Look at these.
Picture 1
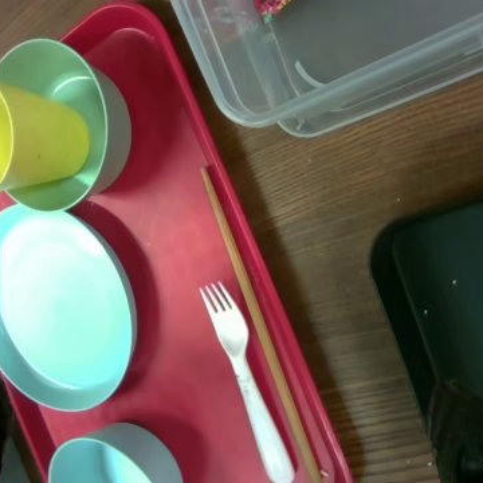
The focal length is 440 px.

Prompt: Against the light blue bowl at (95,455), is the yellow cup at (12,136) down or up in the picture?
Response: Up

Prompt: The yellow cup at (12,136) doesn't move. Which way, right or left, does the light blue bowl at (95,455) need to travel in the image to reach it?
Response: Left

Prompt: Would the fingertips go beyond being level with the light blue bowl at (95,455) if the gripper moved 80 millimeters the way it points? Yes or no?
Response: No

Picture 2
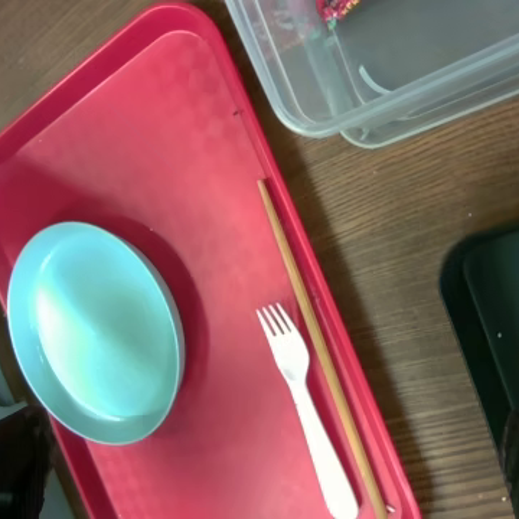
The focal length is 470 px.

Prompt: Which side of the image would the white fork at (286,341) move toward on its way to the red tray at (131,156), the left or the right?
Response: Left

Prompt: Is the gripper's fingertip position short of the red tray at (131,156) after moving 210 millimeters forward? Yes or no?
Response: Yes

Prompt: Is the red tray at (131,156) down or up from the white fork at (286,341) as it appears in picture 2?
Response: Up

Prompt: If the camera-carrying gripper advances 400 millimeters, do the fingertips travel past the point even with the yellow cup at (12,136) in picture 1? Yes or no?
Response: Yes

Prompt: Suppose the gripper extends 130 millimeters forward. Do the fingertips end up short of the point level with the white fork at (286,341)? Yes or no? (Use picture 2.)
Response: Yes

